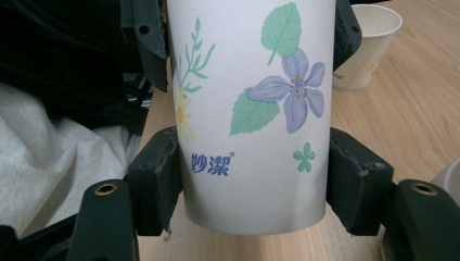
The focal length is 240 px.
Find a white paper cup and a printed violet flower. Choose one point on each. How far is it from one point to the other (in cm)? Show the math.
White paper cup: pixel (253, 46), depth: about 6.6 cm
Printed violet flower: pixel (305, 98), depth: about 7.1 cm
Offset across the image: about 2.1 cm
Depth offset = 7.1 - 6.6 = 0.5 cm
Distance = sqrt(offset across the image^2 + depth offset^2) = sqrt(2.1^2 + 0.5^2) = 2.2 cm
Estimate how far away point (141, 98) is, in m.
0.357
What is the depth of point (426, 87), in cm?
28.2
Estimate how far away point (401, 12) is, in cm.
39.6
